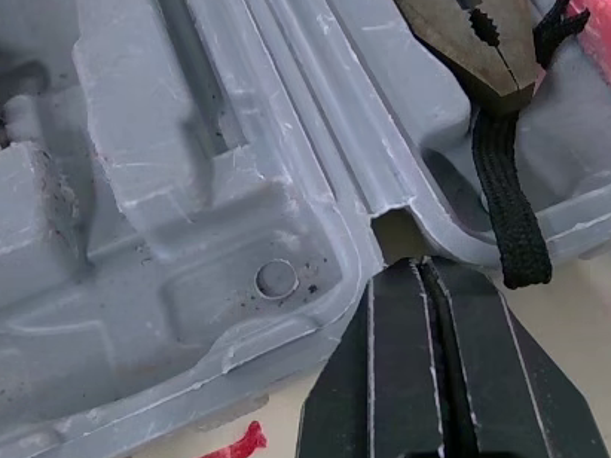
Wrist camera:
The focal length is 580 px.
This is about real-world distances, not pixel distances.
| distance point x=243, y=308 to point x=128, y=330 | 22 millimeters |
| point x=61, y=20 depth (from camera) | 148 millimeters |
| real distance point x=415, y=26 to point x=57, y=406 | 101 millimeters |
